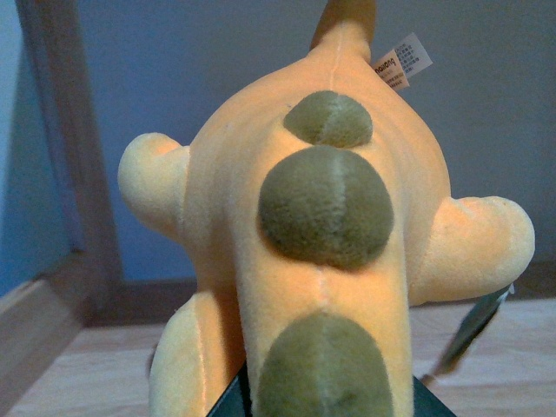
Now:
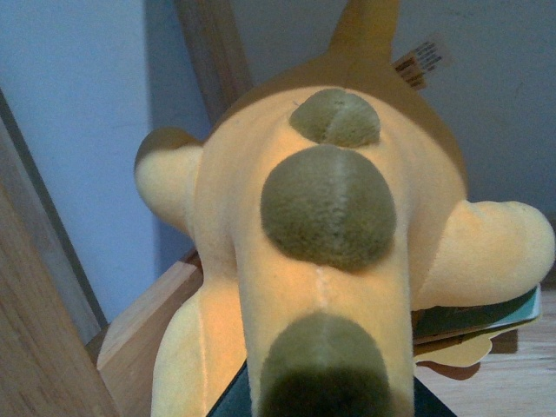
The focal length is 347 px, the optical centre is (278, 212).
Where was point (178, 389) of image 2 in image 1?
moved
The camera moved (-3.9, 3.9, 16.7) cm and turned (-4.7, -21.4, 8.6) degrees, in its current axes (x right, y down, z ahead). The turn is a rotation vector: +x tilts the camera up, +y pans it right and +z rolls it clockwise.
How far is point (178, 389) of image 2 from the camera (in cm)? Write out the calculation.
Same point in image 1: it moved, so can't triangulate
Depth ≈ 10.8 cm
